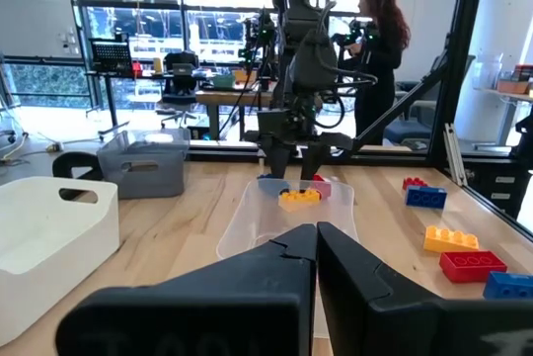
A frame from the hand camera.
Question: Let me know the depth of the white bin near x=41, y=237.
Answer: The distance from the camera to the white bin near x=41, y=237 is 41.5 cm.

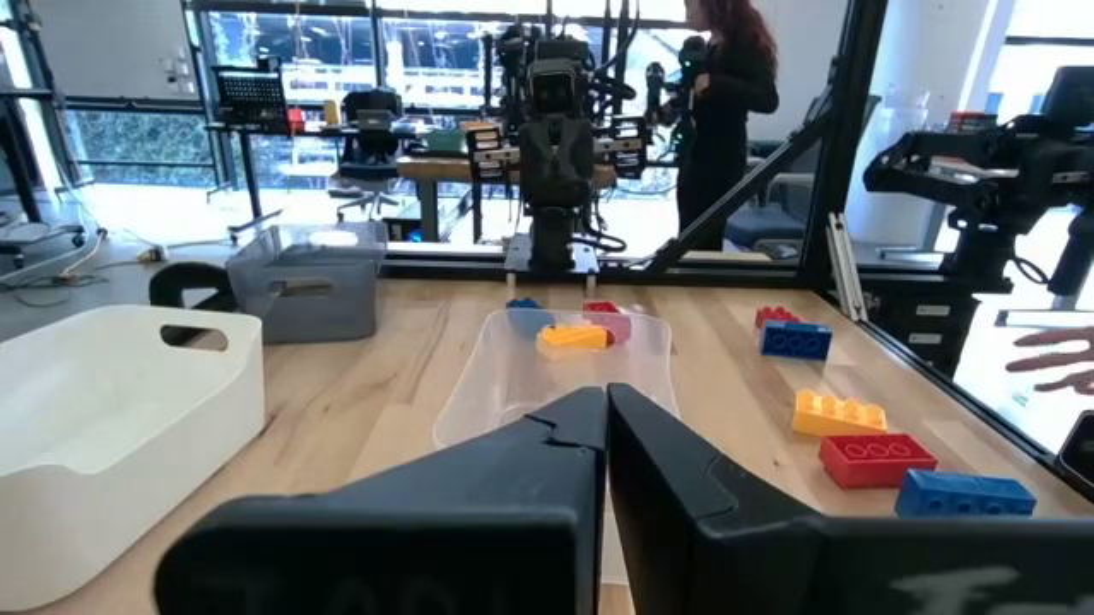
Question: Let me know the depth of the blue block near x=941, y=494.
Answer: The distance from the camera to the blue block near x=941, y=494 is 33.4 cm.

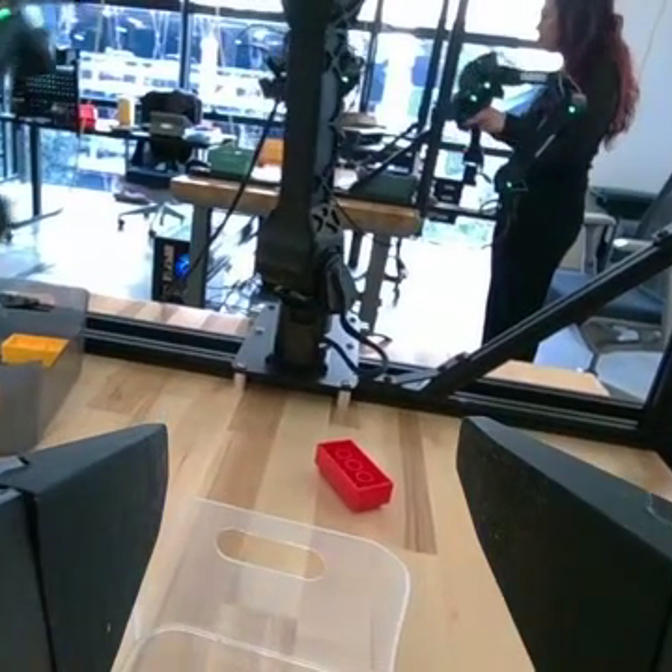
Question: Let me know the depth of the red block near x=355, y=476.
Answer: The distance from the camera to the red block near x=355, y=476 is 47.7 cm.

